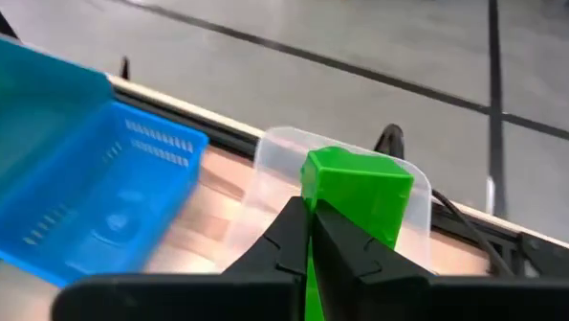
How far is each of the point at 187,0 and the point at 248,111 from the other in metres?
1.186

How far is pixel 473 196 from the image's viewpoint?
137.8 cm

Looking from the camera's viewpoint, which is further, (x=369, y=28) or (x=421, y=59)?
(x=369, y=28)

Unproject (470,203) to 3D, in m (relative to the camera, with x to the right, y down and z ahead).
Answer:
(0.805, 0.187, 1.356)

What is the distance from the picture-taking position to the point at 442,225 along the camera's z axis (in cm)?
29.8

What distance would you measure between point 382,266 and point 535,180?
5.951ft

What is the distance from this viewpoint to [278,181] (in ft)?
0.956

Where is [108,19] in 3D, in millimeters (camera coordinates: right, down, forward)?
(-1127, -901, 1954)

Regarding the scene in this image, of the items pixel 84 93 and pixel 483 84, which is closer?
pixel 84 93

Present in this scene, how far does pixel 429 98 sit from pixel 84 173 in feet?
5.976

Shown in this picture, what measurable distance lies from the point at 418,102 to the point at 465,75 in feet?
1.523

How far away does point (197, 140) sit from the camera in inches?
11.30

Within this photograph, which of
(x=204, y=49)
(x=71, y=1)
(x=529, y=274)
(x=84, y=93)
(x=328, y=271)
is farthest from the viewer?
(x=71, y=1)

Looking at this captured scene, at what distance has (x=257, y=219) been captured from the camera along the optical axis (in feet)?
0.969

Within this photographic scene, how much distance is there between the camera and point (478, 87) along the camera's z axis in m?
1.856

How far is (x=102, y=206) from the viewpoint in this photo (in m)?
0.292

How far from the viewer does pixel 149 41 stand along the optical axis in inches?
73.18

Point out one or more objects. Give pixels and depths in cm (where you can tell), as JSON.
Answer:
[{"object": "small slotted blue tray", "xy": [87, 194], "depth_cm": 29.4}, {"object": "clear tray", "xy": [289, 166]}, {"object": "small green brick", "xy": [357, 196], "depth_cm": 10.2}]
